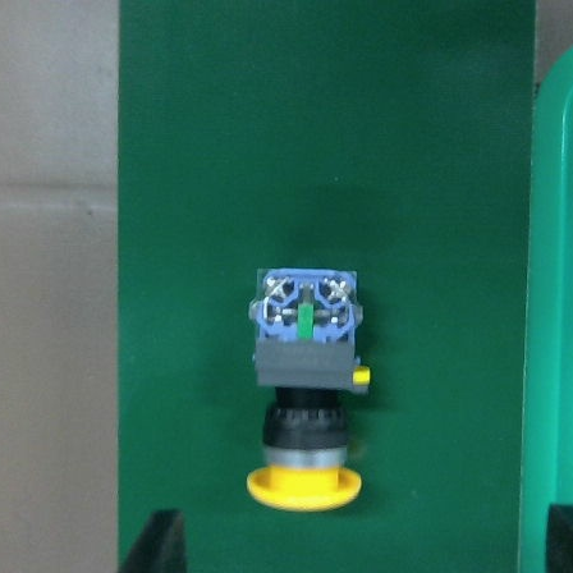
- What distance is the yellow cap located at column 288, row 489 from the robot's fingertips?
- 0.038 metres
